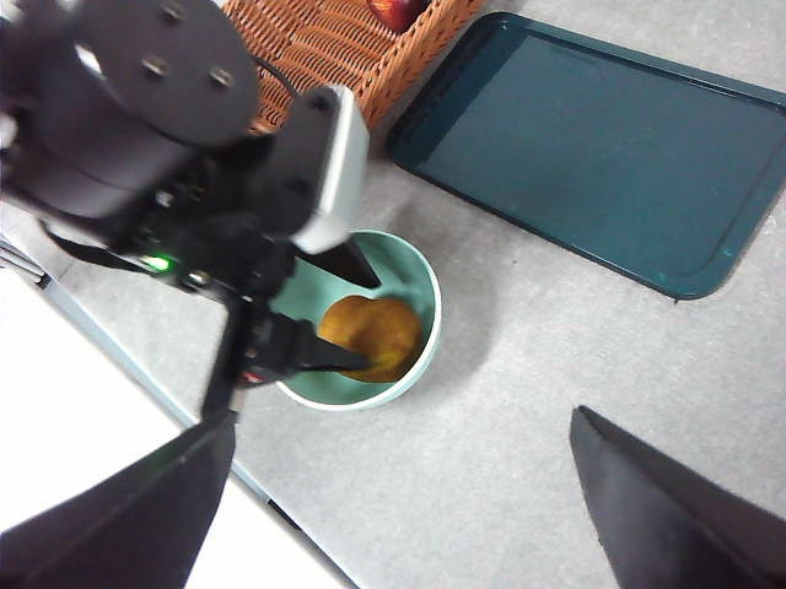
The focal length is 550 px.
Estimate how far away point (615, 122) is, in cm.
40.3
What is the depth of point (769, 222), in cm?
34.8
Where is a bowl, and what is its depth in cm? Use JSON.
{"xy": [418, 288], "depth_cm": 37.0}
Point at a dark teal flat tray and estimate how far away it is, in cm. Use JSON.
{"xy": [590, 147], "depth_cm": 40.1}
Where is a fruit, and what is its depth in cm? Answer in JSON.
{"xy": [369, 335], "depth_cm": 34.4}
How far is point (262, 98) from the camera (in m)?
0.51
